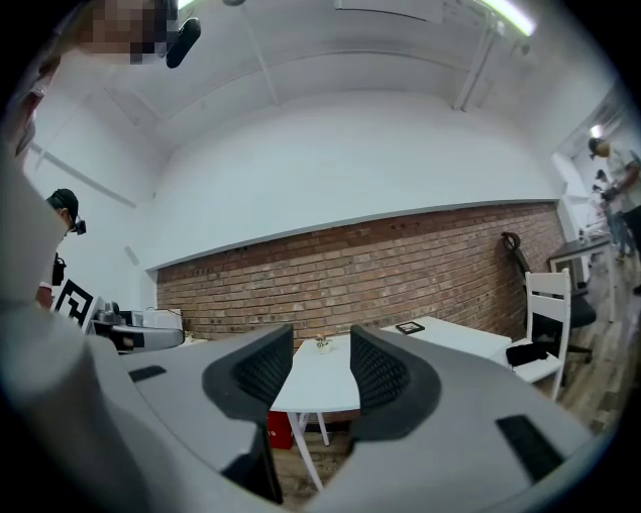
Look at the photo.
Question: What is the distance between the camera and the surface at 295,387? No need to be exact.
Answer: approx. 40 cm

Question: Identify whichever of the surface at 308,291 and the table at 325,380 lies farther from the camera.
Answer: the surface at 308,291

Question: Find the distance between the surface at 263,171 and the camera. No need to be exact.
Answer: approx. 103 cm

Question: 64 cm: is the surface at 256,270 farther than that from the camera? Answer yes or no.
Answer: yes

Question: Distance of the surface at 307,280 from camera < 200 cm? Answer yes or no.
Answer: yes

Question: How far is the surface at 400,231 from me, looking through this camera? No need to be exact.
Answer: approx. 96 cm

